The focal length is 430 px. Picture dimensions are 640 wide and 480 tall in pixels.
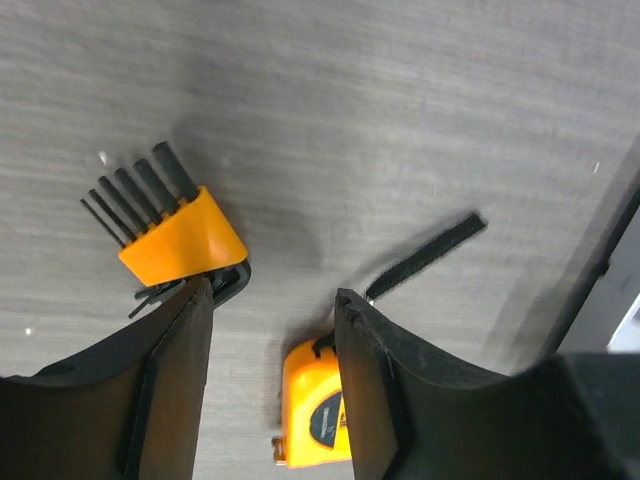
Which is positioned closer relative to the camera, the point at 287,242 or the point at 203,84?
the point at 203,84

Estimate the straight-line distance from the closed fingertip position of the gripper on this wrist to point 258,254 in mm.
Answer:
16

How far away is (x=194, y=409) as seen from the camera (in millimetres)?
116

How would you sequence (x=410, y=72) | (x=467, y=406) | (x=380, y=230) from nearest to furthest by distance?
1. (x=467, y=406)
2. (x=410, y=72)
3. (x=380, y=230)

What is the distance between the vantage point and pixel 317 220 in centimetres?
15.3

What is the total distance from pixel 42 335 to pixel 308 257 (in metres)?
0.101

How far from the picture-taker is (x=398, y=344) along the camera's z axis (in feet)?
0.304

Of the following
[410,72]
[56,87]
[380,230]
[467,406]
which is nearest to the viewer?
[467,406]

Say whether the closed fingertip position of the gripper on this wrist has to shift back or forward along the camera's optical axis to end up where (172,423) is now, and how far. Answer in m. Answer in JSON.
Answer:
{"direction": "back", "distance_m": 0.058}

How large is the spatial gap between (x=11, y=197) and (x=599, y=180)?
20.7 cm

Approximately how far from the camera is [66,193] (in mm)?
126

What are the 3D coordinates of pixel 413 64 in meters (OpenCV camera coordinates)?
(0.028, -0.053, 0.134)

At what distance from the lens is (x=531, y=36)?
0.456 feet

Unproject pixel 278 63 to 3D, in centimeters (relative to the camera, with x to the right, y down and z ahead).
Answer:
(-1.2, -5.1, 12.4)

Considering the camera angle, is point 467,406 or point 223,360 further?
point 223,360

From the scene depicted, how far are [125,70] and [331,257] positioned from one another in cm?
9.2

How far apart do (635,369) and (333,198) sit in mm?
118

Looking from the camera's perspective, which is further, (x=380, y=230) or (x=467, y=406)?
(x=380, y=230)

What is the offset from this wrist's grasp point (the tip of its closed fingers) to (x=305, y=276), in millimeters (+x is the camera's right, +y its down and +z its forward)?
(11, -5, 15)

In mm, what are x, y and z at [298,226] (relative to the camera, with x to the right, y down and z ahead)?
(-8, -5, 152)

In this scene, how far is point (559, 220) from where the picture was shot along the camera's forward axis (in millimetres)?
179

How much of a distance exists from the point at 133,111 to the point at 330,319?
10.7cm

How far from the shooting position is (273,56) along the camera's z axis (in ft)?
0.403

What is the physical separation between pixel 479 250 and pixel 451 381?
119mm

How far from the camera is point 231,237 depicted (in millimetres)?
139

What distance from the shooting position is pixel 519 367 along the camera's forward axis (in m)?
0.221

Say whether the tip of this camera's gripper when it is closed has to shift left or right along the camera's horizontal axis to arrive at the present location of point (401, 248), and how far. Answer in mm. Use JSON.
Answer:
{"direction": "right", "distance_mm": 47}
